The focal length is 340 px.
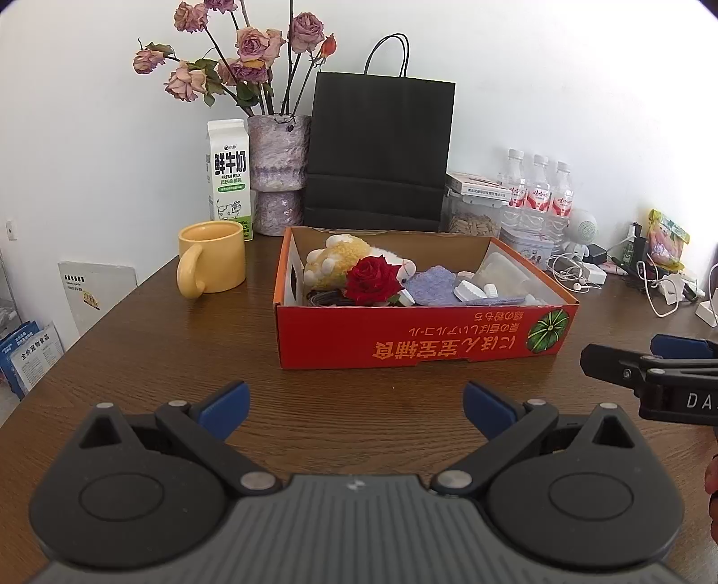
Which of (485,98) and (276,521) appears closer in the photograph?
(276,521)

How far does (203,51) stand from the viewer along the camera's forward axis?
21.52 inches

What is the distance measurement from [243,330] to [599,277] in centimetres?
67.2

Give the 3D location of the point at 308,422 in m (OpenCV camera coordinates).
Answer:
(-0.039, 0.098, 0.254)

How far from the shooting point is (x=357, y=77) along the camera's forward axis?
50.6 cm

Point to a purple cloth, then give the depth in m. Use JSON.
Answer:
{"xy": [433, 283], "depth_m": 0.397}

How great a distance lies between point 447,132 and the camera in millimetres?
520

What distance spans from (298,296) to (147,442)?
0.32 metres

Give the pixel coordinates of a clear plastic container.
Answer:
(503, 270)

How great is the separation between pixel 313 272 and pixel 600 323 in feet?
1.47

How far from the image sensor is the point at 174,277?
46.1cm

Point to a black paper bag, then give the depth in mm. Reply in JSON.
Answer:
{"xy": [379, 153], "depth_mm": 560}

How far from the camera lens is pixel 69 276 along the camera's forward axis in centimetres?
86.6

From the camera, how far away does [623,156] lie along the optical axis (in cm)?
57.7

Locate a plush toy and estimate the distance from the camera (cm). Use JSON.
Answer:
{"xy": [337, 263], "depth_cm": 36.9}

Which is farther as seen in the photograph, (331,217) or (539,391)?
(331,217)

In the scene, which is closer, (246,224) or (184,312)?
(184,312)

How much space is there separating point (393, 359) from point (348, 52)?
24.26 inches

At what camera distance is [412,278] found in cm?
41.6

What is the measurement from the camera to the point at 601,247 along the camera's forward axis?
69.3 cm

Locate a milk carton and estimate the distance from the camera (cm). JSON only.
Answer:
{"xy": [229, 178], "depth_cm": 53.9}

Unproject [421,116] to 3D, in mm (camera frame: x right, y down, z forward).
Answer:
(112, -322, 519)

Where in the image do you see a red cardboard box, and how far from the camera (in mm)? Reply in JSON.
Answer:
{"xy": [418, 342], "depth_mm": 307}
